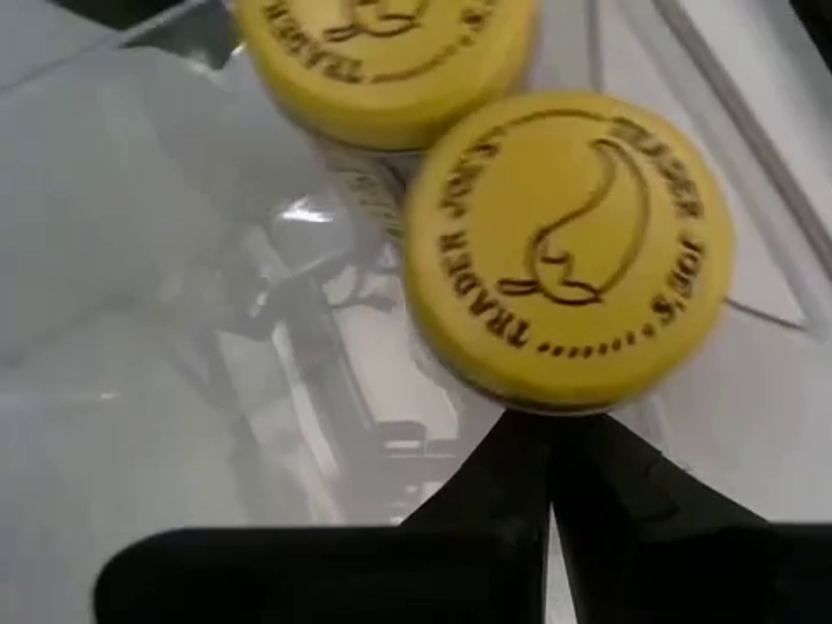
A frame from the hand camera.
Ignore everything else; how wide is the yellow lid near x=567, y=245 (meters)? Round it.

0.05m

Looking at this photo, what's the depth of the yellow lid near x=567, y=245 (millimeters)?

77mm

